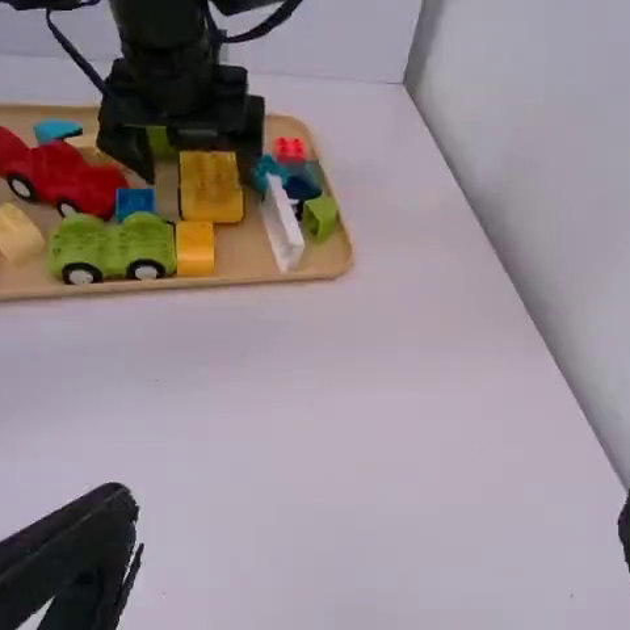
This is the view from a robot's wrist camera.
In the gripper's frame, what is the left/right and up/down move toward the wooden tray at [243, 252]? The sideways and vertical offset from the gripper's axis to the wooden tray at [243, 252] is 129 millimeters to the left and 80 millimeters down.
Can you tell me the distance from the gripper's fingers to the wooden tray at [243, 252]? The gap from the gripper tips to the wooden tray at [243, 252] is around 420 millimeters.
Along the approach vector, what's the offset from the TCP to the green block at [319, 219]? The approach depth from the fingertips to the green block at [319, 219] is about 417 millimeters.
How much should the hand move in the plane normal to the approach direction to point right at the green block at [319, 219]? Aligning the claw with the green block at [319, 219] in the tool frame takes 59 millimeters to the left and 56 millimeters down.
